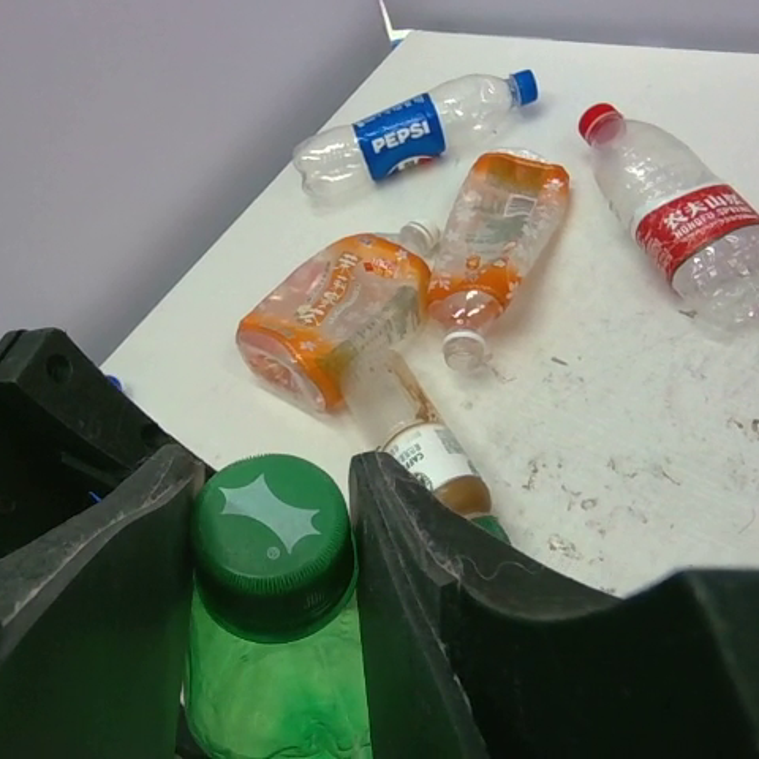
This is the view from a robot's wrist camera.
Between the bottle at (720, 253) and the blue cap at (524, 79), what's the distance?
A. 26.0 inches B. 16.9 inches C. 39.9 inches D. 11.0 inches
D
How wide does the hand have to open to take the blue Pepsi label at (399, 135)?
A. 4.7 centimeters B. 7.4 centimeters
B
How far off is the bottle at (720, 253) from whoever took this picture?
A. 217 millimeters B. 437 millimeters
B
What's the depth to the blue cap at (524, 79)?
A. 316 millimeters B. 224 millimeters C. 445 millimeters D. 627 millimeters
D
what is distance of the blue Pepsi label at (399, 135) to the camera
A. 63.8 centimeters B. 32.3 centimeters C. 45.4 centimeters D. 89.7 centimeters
A
